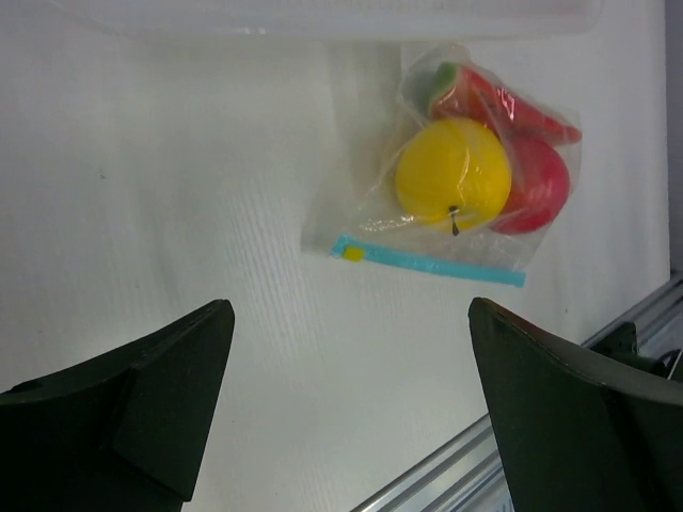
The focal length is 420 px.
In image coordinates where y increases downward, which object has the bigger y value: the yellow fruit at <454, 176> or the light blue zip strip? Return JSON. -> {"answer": "the light blue zip strip"}
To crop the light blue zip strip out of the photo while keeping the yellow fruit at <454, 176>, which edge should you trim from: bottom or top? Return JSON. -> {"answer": "bottom"}
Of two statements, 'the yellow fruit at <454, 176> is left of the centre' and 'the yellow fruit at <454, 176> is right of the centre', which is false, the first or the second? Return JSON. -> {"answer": "the first"}
